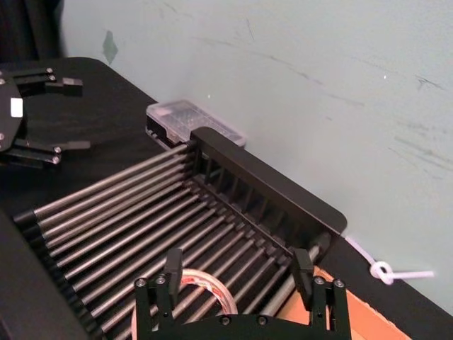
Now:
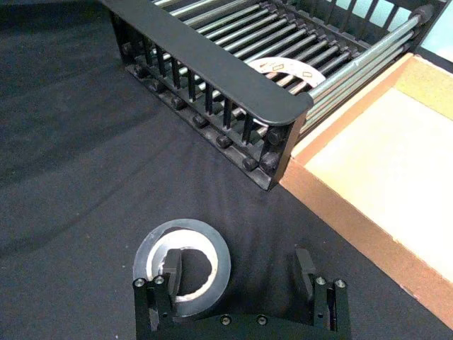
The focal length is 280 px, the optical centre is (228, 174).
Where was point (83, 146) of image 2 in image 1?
out of view
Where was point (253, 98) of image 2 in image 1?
out of view
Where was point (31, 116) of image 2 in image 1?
out of view
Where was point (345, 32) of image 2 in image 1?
[261, 224]
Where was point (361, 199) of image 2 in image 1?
out of view
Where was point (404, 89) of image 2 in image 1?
hidden
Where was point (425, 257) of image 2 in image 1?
out of view
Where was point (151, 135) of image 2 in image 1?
out of view
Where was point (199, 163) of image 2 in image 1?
out of view
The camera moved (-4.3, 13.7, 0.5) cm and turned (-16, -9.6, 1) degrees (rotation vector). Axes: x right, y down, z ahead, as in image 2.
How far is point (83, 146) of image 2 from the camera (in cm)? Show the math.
Same point in image 1: out of view, so can't triangulate
Estimated depth: about 24.6 cm
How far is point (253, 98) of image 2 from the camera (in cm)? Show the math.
Same point in image 1: out of view, so can't triangulate
Estimated depth: about 16.2 cm
